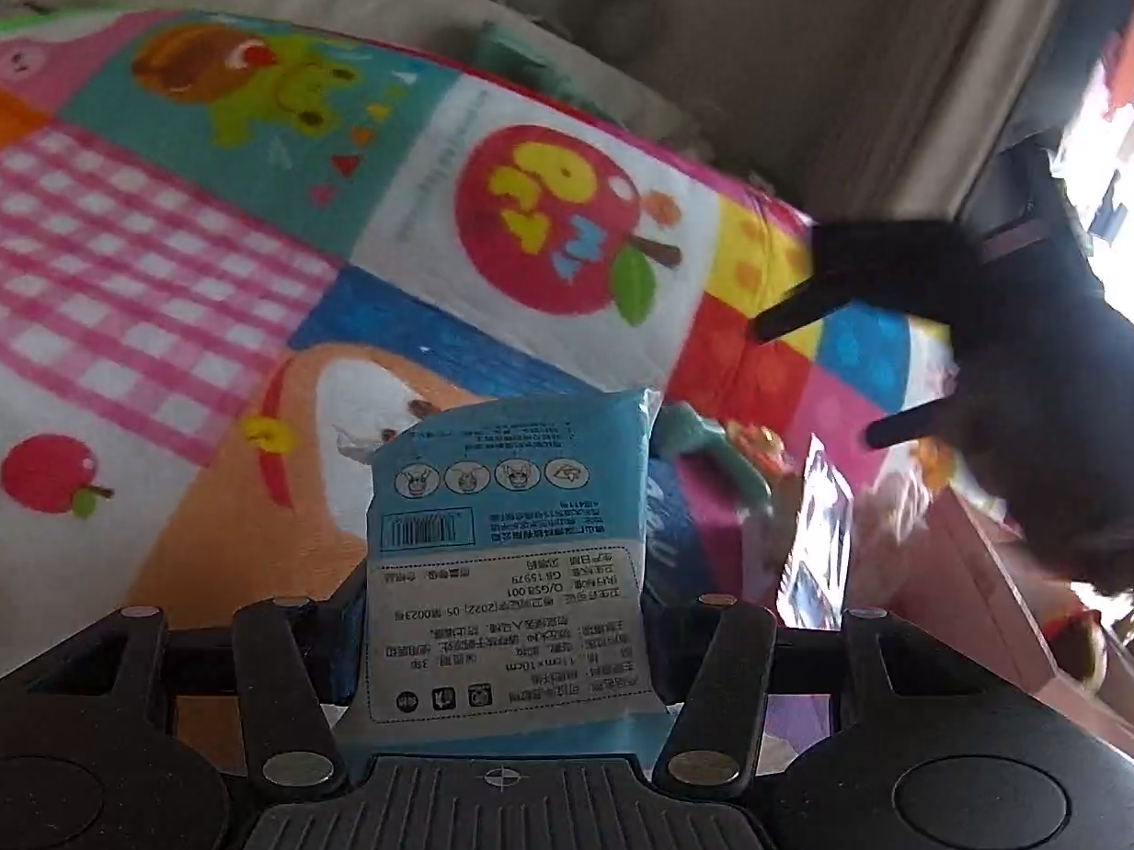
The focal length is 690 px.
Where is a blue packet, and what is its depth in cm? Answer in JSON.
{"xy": [509, 532], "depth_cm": 12.0}
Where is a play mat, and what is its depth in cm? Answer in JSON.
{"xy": [66, 311], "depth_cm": 21.0}
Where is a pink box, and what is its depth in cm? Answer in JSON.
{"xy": [986, 596], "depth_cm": 28.1}
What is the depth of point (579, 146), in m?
0.43
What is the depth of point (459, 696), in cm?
10.1
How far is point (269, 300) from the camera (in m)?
0.29
